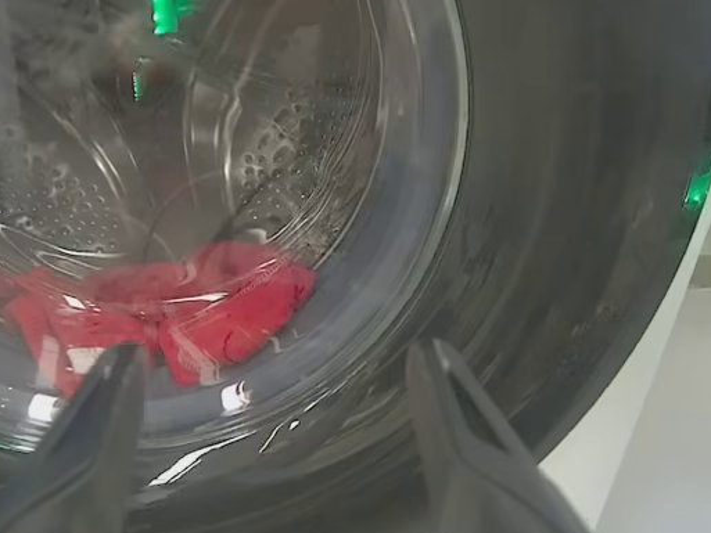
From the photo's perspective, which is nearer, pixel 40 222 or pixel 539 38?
pixel 539 38

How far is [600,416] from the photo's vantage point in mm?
408

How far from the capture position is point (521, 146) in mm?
296

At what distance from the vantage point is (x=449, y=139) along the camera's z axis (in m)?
0.313

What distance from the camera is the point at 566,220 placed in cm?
30.3

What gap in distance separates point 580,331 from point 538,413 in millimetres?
44

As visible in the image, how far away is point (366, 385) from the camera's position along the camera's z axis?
0.344 metres

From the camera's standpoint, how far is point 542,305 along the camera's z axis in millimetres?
317

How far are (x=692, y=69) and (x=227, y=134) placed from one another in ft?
0.695

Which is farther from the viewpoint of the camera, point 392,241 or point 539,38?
point 392,241

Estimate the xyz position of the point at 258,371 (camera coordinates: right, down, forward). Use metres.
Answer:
(-0.052, 0.059, 0.364)

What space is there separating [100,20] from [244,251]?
14.2 cm

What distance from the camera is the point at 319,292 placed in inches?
14.99

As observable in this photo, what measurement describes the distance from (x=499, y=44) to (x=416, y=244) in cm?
10.2

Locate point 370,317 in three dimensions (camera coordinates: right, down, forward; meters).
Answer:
(0.008, 0.028, 0.356)

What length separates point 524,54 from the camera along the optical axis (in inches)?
10.98

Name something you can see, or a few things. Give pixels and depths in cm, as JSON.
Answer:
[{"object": "clothes", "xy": [165, 301], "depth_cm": 38.5}]
